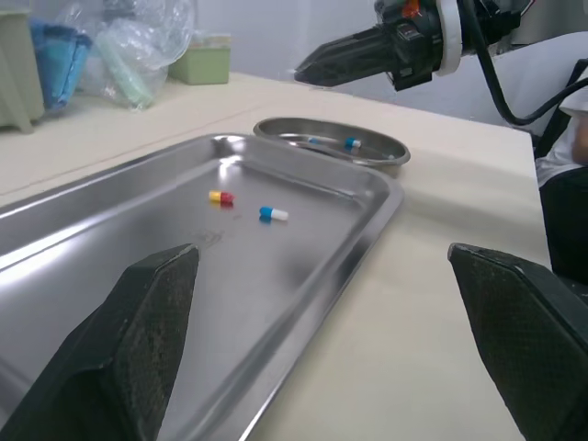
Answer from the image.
Who is nearer to the camera, the spot at (172,126) or the spot at (509,333)?
1. the spot at (509,333) 2. the spot at (172,126)
Answer: 1
Estimate the true distance between the spot at (38,355) and the spot at (509,333).
1. 11.4 centimeters 2. 19.0 centimeters
Answer: 2
Check which of the spot at (132,22) and the spot at (38,355) is farther from the camera.
1. the spot at (38,355) 2. the spot at (132,22)
Answer: 2
Q: distance between the spot at (266,378) and the spot at (132,22)?
1. 63.7 centimeters 2. 137.7 centimeters 3. 29.5 centimeters 4. 297.3 centimeters
Answer: 1
What distance is the spot at (130,320) from the camera at?
1. 2.3 centimeters 2. 6.2 centimeters 3. 3.8 centimeters
Answer: 2
what's the real distance the spot at (172,126) to the spot at (130,320)
1. 21.1 centimeters 2. 44.4 centimeters
Answer: 2
Of the two, the spot at (351,57) and the spot at (266,378), which is closest to the camera?
1. the spot at (266,378) 2. the spot at (351,57)
Answer: 1
